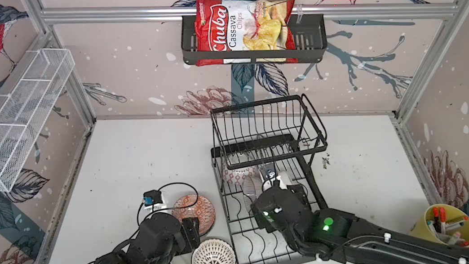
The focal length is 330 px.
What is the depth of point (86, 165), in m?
1.108
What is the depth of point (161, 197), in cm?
70.1
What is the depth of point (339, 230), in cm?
54.8
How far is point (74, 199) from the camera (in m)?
1.030
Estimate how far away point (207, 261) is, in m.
0.869
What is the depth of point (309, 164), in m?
0.961
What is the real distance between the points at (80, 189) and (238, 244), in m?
0.533
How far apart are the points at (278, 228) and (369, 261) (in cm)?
15.8
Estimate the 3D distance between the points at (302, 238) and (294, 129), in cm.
42.0
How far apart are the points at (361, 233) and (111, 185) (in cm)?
79.5
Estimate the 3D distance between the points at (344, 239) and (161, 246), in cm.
30.8
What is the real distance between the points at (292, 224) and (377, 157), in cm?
67.7
